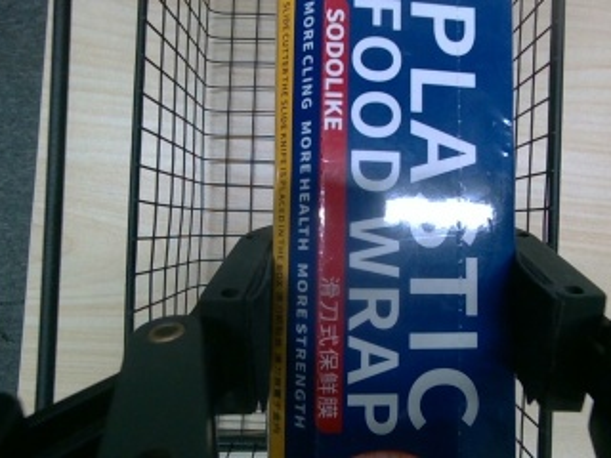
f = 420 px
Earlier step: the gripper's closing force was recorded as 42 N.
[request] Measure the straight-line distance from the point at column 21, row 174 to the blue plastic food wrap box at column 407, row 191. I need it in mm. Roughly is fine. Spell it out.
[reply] One thousand eighty millimetres.
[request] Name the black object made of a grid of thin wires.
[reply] A wire basket
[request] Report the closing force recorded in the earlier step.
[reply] 42 N
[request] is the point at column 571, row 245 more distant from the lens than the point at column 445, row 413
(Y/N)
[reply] Y.
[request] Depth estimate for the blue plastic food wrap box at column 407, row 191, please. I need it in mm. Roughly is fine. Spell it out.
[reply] Seventy-eight millimetres.
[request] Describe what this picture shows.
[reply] A black gripper holds a blue box of plastic food wrap above a black wire basket on a light wood-look surface.
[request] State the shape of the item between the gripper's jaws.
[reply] It is a long rectangular box.
